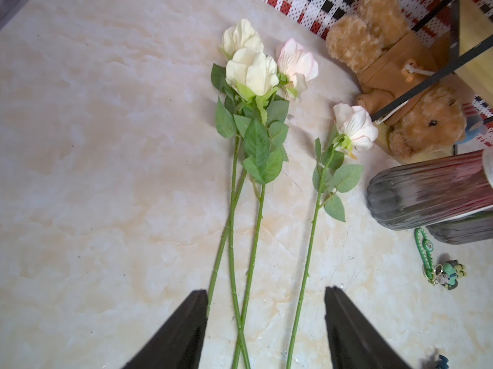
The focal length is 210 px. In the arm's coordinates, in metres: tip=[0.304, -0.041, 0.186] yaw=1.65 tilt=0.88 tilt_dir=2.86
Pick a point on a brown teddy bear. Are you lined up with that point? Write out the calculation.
Brown teddy bear: at (372, 41)
Where the gripper would land if lowered straight down: (207, 275)
Gap right in the picture ≈ 0.239 m
Gap up in the picture ≈ 0.358 m
Picture right, in the arm's axes = (cos(yaw), sin(yaw)) = (cos(1.65), sin(1.65)) = (-0.079, 0.997)
Picture up, in the arm's axes = (-sin(yaw), cos(yaw)) = (-0.997, -0.079)
Move = gap right × picture right + gap up × picture up = 0.239 × (-0.079, 0.997) + 0.358 × (-0.997, -0.079) = (-0.376, 0.210) m
New position = tip + move = (0.304, -0.041) + (-0.376, 0.210) = (-0.072, 0.169) m
Length of the move = √((-0.376)² + 0.210²) = 0.431 m
Lined up (within 0.02 m)? 0.431 ≥ 0.02, so no
